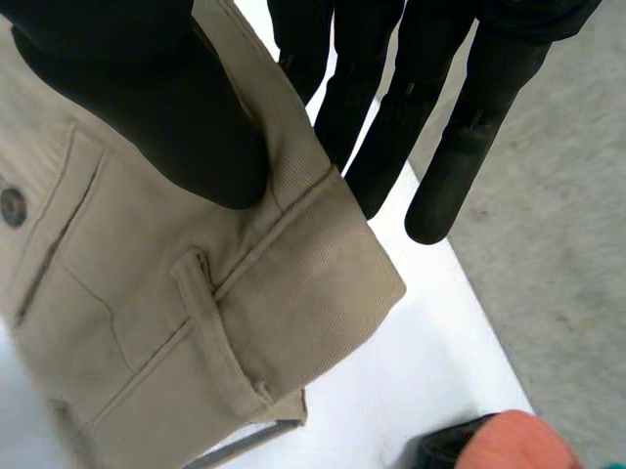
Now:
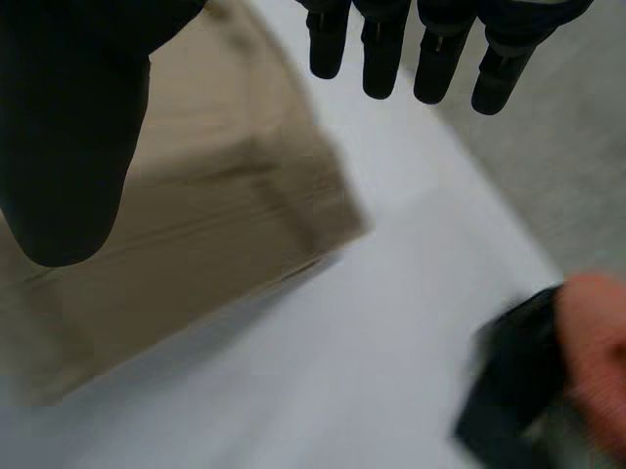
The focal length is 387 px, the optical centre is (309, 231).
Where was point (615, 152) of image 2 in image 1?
[597, 297]
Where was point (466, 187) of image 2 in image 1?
[457, 297]
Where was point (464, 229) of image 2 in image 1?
[440, 338]
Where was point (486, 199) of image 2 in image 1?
[477, 310]
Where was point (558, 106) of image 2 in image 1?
[551, 244]
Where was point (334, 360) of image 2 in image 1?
[281, 435]
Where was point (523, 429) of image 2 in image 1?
out of view
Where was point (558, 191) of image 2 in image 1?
[543, 319]
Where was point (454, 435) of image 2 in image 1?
out of view
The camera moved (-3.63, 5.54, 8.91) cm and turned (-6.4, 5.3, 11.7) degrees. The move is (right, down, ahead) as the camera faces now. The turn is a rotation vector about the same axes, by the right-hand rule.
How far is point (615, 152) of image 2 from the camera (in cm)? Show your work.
Match in image 1: (597, 297)
Lens distortion: small
Without the rotation = (597, 297) rotated by (6.4, -5.3, -11.7) degrees = (546, 199)
Disparity in x = 546 - 615 = -69 px
Pixels from centre = 546 - 309 = 237 px
Depth = (focal length · move right - pixels from centre · move ahead) / disparity = (387 · (-3.63) - 237 · 8.91) / (-69) = (-1404.81 - 2111.67) / (-69) = -3516.48 / (-69) = 51.0 cm
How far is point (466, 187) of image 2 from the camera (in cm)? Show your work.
Match in image 1: (457, 297)
Lens distortion: small
Without the rotation = (457, 297) rotated by (6.4, -5.3, -11.7) degrees = (422, 226)
Disparity in x = 422 - 466 = -44 px
Pixels from centre = 422 - 309 = 113 px
Depth = (focal length · move right - pixels from centre · move ahead) / disparity = (387 · (-3.63) - 113 · 8.91) / (-44) = (-1404.81 - 1006.83) / (-44) = -2411.64 / (-44) = 54.8 cm
